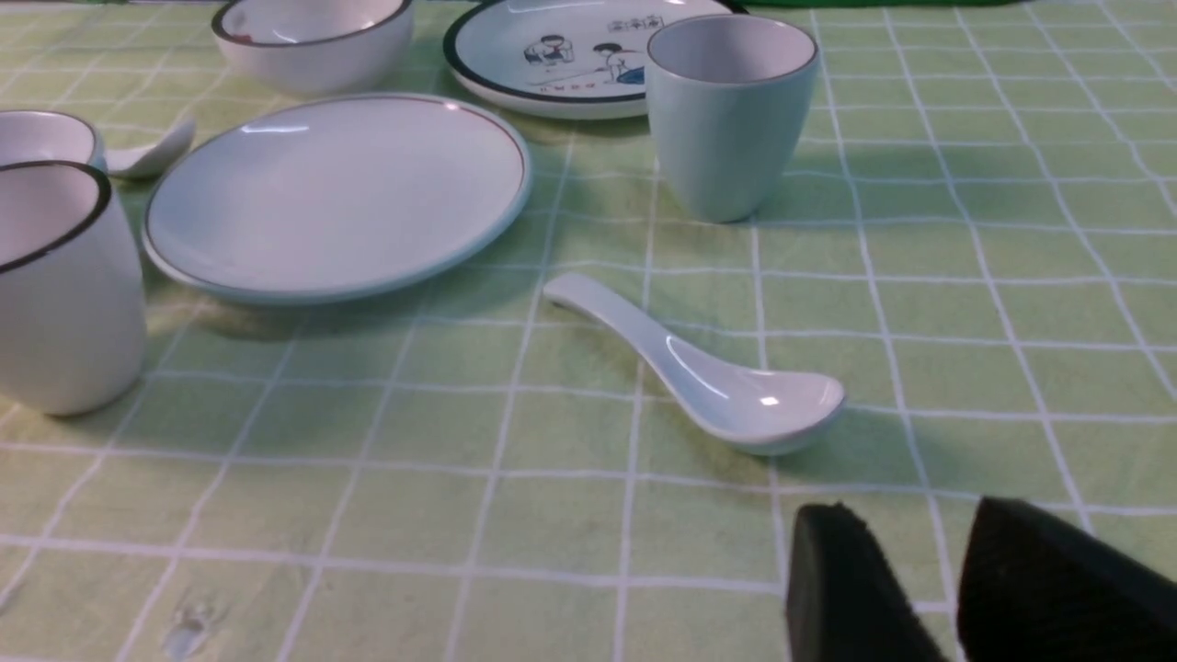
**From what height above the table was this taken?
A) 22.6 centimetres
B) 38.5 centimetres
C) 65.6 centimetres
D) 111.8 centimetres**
A

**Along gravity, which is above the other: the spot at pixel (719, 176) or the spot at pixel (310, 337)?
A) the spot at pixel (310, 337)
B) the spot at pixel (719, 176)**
B

